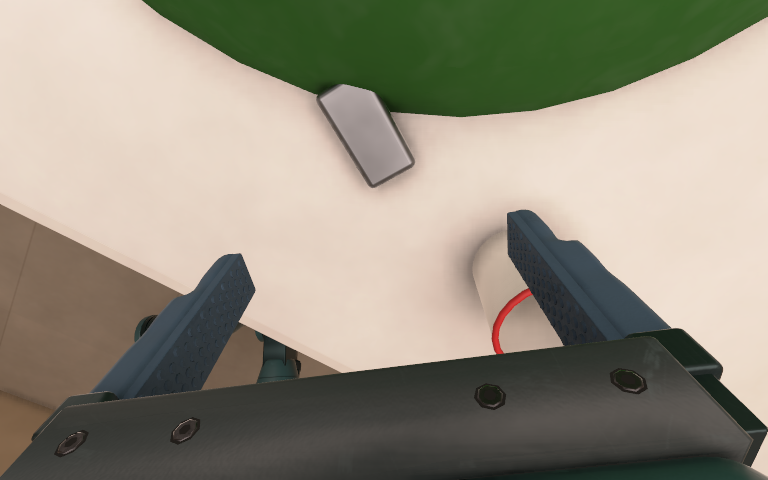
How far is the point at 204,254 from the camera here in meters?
0.394

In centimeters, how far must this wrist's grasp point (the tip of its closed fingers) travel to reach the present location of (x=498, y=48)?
17.7

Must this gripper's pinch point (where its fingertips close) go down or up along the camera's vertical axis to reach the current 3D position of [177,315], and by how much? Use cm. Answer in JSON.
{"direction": "down", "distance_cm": 1.9}

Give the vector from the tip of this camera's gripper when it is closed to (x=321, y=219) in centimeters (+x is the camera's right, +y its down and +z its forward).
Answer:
(-6.1, -2.7, 22.2)

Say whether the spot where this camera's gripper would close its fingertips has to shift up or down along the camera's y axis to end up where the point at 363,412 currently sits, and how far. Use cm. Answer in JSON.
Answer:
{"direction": "down", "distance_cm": 2.2}

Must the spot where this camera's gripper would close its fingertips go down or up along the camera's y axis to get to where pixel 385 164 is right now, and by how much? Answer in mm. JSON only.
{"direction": "up", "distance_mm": 74}

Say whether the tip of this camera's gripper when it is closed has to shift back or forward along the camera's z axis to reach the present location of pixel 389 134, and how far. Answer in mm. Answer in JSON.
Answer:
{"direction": "forward", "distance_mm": 158}

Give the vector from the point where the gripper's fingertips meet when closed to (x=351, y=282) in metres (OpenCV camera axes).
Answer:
(-0.033, 0.043, 0.258)

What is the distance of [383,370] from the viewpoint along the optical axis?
0.211 ft

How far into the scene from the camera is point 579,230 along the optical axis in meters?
0.380

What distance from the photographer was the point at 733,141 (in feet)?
1.106

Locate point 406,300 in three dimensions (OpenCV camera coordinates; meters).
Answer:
(0.026, 0.071, 0.422)

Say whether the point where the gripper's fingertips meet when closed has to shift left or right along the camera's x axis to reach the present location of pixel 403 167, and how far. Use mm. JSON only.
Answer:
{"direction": "right", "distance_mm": 22}

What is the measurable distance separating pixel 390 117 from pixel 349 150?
4.6 cm

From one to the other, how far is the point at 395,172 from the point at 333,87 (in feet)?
0.290

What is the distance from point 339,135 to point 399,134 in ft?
0.172

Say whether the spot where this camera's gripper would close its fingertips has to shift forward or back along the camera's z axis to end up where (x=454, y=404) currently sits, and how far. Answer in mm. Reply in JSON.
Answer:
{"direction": "back", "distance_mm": 97}

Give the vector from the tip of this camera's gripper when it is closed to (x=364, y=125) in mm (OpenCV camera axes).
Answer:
(-13, -104, 155)

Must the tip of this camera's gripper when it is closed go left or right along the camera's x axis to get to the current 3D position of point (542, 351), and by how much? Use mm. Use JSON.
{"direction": "right", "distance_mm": 32}

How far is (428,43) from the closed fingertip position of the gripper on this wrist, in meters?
0.163
